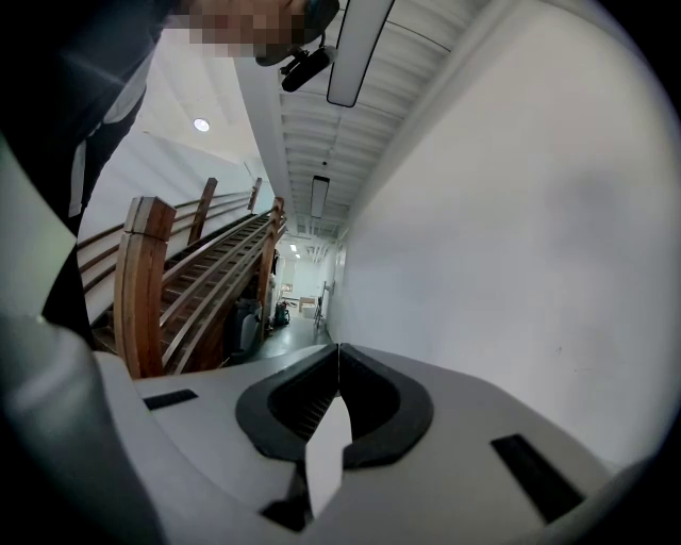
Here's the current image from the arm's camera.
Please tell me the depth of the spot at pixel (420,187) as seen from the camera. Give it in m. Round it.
Roughly 0.8 meters from the viewpoint.
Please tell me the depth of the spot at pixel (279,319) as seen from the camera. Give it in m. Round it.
Roughly 3.2 meters from the viewpoint.
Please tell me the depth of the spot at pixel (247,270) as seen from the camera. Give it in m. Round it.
Roughly 2.0 meters from the viewpoint.
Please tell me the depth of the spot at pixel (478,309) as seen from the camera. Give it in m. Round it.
Roughly 0.4 meters from the viewpoint.
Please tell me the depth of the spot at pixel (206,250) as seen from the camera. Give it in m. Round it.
Roughly 0.9 meters from the viewpoint.
